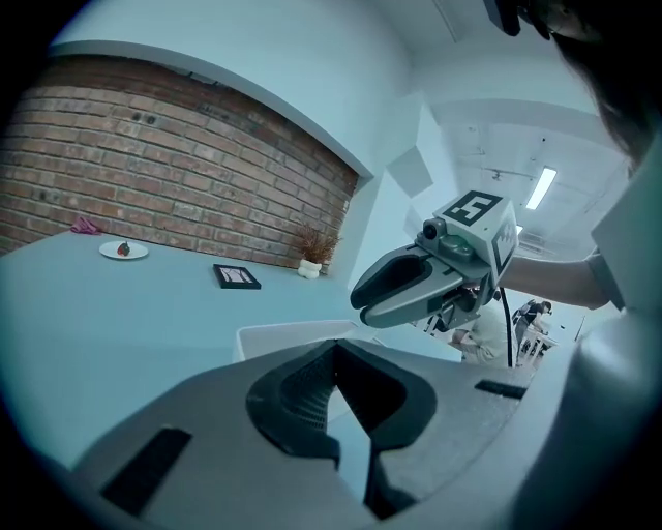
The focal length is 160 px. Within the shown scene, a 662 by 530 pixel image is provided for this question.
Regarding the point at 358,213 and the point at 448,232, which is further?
the point at 358,213

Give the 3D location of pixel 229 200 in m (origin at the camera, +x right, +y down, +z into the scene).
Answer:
(-0.419, -0.259, 0.542)

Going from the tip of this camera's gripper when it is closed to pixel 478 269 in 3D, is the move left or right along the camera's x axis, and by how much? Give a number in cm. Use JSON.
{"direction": "right", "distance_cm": 12.8}

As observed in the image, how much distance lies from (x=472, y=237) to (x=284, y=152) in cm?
78.3

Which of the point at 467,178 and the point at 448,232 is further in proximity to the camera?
the point at 467,178

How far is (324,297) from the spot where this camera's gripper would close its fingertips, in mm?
463

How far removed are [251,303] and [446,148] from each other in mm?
2672

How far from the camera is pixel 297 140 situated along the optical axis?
0.63 m

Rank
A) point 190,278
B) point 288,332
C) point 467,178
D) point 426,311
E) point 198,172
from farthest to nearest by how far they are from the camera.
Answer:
1. point 467,178
2. point 198,172
3. point 190,278
4. point 288,332
5. point 426,311

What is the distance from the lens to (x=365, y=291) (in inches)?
7.09

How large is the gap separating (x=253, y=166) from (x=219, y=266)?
1.442 ft

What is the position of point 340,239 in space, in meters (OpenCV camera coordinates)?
(0.052, -0.151, 0.963)

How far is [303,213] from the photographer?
2.573 ft

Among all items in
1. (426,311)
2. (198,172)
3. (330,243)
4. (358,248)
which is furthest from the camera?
(358,248)

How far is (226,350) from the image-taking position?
0.18 m

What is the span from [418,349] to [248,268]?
2.107 ft

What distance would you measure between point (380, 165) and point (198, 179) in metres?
0.92

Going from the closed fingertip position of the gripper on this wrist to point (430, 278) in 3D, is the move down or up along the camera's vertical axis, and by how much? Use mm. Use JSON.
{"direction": "up", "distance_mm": 39}

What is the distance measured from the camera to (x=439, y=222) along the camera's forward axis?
5.87 inches

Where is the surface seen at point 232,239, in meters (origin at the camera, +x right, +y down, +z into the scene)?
(-0.426, -0.104, 0.596)

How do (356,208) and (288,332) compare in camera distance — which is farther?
(356,208)

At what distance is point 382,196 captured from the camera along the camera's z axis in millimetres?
854

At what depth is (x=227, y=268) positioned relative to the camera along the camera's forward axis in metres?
0.46

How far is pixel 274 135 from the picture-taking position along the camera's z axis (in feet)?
1.83

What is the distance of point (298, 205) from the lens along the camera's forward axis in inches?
29.55

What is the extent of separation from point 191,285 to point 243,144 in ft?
1.91

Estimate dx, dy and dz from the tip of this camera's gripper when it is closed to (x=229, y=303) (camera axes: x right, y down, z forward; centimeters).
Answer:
(-23.1, 3.3, 18.7)
